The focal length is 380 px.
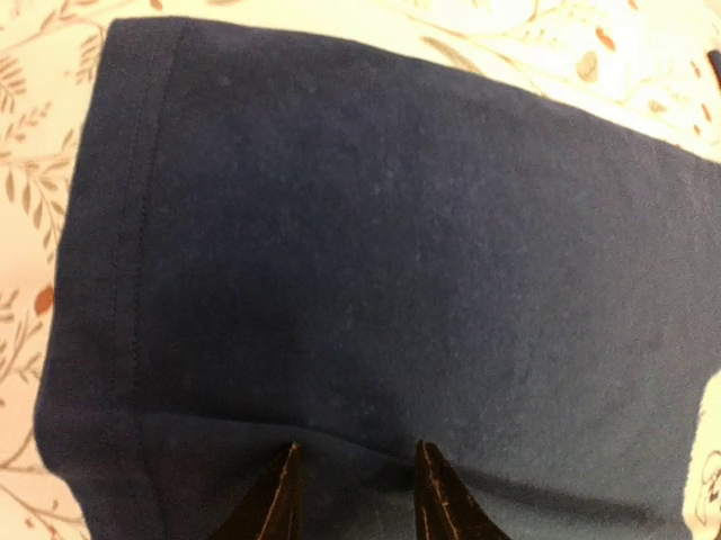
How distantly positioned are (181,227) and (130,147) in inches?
1.23

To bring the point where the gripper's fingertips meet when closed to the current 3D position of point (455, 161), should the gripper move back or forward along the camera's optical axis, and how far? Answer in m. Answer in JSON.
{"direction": "forward", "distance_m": 0.022}

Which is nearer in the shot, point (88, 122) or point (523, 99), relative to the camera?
point (88, 122)

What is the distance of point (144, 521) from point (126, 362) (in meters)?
0.049

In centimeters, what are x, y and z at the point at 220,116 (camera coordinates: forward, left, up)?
(10.2, 4.0, 4.3)

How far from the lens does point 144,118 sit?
0.097 meters

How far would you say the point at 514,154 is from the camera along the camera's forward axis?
12.1 cm

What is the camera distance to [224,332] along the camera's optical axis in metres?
0.094

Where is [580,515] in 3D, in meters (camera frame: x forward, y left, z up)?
(0.108, -0.086, -0.096)

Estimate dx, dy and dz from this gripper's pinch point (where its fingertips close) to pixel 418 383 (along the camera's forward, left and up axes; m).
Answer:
(0.008, -0.017, 0.019)

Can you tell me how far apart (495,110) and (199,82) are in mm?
99

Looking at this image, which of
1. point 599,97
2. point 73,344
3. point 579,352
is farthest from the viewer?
point 599,97

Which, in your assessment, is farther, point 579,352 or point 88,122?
point 579,352

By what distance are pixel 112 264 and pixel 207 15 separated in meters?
0.088

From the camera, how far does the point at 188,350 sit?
0.301 feet

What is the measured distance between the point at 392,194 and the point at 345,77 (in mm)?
42

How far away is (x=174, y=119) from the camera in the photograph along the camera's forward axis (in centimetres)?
9.9

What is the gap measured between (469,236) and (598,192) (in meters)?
0.066

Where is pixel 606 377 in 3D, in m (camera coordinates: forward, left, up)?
(0.116, -0.091, -0.041)

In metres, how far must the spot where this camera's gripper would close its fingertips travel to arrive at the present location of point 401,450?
0.013

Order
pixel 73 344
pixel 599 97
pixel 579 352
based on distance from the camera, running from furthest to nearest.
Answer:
pixel 599 97 → pixel 579 352 → pixel 73 344

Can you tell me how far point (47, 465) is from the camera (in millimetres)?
79

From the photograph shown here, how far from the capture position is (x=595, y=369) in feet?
0.377

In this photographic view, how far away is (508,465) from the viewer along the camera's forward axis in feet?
0.340

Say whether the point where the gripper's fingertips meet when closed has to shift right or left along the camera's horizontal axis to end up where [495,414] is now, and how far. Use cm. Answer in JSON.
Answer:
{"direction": "right", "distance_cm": 4.1}

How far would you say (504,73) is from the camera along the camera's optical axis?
12.6 cm
